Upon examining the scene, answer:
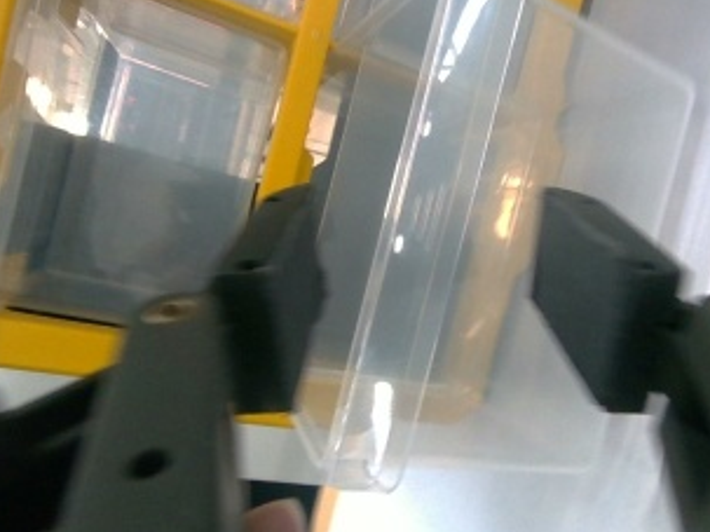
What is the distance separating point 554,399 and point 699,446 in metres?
0.126

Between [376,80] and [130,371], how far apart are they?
13.7 centimetres

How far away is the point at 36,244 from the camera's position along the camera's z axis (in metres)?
0.234

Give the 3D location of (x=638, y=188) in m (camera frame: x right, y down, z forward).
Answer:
(0.095, -0.026, 0.163)

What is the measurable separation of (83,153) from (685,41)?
0.825ft

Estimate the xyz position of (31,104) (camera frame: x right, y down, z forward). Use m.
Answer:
(-0.107, -0.054, 0.177)

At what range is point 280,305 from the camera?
0.089 meters

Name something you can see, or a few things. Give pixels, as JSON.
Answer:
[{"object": "clear drawer", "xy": [448, 261]}]

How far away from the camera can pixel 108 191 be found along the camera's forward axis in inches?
9.73

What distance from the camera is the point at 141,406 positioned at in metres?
0.064

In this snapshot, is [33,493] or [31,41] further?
[31,41]

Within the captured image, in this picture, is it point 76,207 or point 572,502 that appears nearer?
point 572,502

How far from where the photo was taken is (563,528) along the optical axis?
0.170 metres

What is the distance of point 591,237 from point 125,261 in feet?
0.716

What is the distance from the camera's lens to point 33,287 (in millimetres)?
230

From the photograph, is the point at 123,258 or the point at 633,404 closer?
the point at 633,404

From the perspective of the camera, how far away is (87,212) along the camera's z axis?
0.800 ft

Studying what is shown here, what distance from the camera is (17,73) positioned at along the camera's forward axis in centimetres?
16.5
